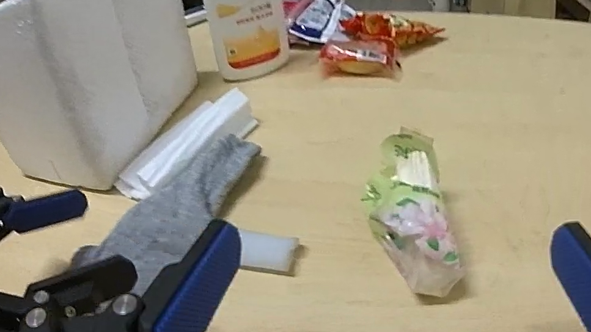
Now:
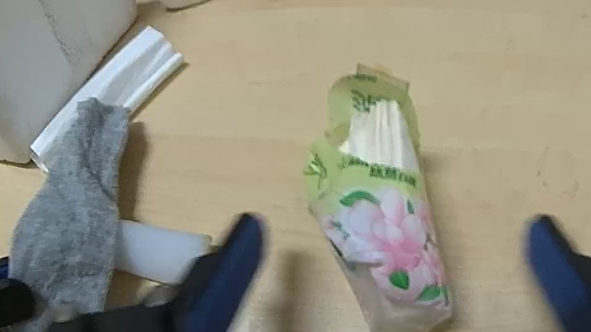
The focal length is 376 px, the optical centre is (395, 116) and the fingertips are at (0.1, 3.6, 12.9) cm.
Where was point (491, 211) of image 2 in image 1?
[488, 225]
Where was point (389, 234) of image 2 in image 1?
[426, 220]
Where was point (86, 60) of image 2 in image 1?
[160, 112]
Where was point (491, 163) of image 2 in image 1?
[488, 196]
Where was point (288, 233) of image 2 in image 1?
[350, 240]
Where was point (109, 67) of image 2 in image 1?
[204, 117]
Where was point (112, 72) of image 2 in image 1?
[216, 120]
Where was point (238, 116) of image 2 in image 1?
[304, 165]
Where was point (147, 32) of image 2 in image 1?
[233, 95]
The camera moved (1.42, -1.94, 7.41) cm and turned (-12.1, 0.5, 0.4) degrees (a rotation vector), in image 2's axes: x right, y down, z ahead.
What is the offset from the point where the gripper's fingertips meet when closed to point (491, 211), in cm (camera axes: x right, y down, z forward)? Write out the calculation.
In image 1: (488, 225)
Lens distortion: small
Without the rotation = (488, 225) rotated by (12.1, -0.5, -0.4) degrees = (482, 142)
Shift in y = 142 − 211 = -69 px
Pixels from centre = 142 − 116 = 26 px
Depth = (focal length × move down − pixels from centre × move ahead) ÷ shift = (376 × (-1.94) − 26 × 7.41) ÷ (-69) = (-729.44 − 192.66) ÷ (-69) = -922.1 ÷ (-69) = 13.4 cm
Right of the camera ≈ 3.6 cm
Down from the camera ≈ 3.6 cm
From the fingertips = (right, down, depth) − fingertips = (3.6, 3.6, 13.4) − (0.1, 3.6, 12.9) = (3.5, 0.0, 0.5) cm
Between the fingers? maybe
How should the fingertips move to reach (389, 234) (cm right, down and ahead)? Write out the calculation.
In image 1: (426, 220)
Lens distortion: small
Without the rotation = (426, 220) rotated by (12.1, -0.5, -0.4) degrees = (422, 138)
Shift in y = 138 − 234 = -96 px
Pixels from centre = 138 − 116 = 22 px
Depth = (focal length × move down − pixels from centre × move ahead) ÷ shift = (376 × (-1.94) − 22 × 7.41) ÷ (-96) = (-729.44 − 163.02) ÷ (-96) = -892.46 ÷ (-96) = 9.3 cm
Right of the camera = (x − centre x) × depth ÷ focal length = (389 − 395) × 9.3 ÷ 376 = -0.1 cm
Down from the camera = (y − centre y) × depth ÷ focal length = (234 − 116) × 9.3 ÷ 376 = 2.9 cm
From the fingertips = (right, down, depth) − fingertips = (-0.1, 2.9, 9.3) − (0.1, 3.6, 12.9) = (-0.2, -0.7, -3.6) cm
Between the fingers? maybe
